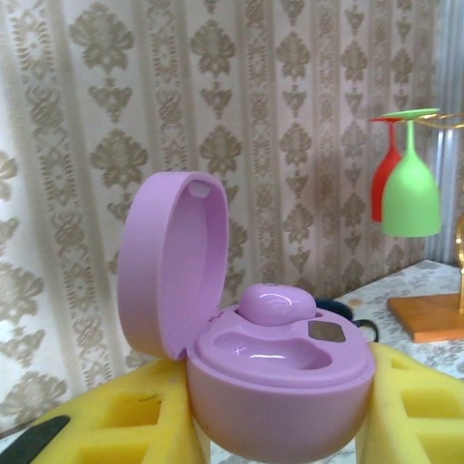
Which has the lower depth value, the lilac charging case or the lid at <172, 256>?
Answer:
The lilac charging case, by the look of it.
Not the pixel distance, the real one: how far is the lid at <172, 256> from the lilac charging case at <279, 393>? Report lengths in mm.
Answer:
Around 40 millimeters, point to point.
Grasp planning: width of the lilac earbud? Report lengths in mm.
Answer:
Around 10 millimeters across.
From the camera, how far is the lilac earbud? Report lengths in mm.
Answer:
The lilac earbud sits about 92 millimeters away.
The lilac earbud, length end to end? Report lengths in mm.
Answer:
20 millimeters, roughly.
